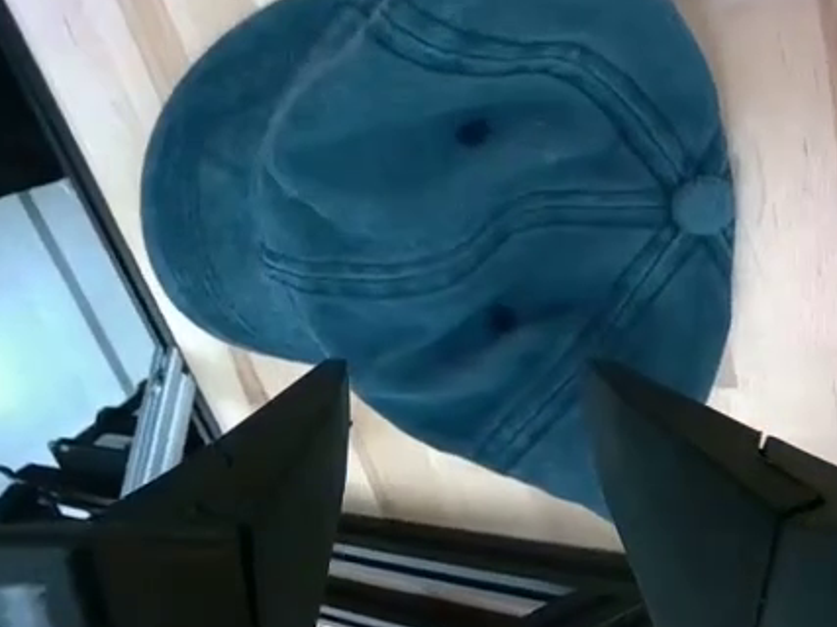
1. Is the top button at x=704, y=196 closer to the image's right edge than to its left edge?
yes
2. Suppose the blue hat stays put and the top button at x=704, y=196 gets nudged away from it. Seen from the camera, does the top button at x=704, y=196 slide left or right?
right
